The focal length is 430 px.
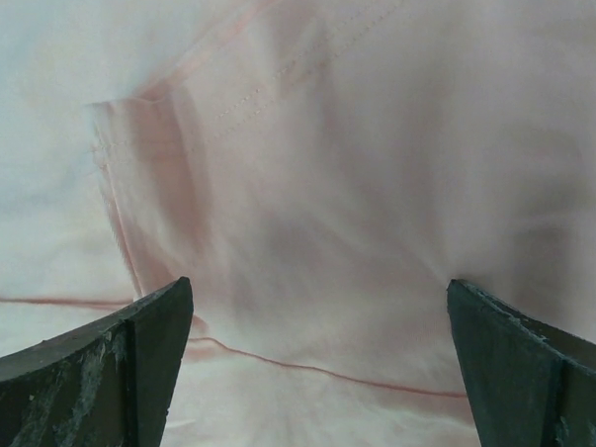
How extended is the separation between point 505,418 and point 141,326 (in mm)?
92

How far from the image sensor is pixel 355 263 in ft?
0.518

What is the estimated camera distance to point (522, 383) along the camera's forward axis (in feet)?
0.295

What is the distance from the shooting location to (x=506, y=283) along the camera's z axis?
13.8 centimetres

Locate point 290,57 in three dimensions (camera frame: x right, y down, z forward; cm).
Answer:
(-0.3, -6.0, 15.6)

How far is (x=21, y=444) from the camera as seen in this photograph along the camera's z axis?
6.8 cm

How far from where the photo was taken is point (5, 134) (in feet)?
0.757

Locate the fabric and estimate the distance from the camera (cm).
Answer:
(357,187), 15.1 cm

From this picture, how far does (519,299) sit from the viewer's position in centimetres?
13.7

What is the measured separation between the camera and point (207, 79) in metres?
0.174

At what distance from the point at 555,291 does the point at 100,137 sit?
192 millimetres

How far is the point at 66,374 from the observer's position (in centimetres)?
7.9

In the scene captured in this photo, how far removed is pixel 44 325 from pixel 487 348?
235mm

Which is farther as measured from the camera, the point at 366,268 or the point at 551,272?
the point at 366,268

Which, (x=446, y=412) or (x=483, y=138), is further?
(x=446, y=412)

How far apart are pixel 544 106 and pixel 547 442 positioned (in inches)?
3.64

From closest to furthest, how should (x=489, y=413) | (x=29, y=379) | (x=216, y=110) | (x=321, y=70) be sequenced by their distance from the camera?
(x=29, y=379) → (x=489, y=413) → (x=321, y=70) → (x=216, y=110)

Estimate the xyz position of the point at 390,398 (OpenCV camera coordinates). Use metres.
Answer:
(0.036, 0.068, 0.163)
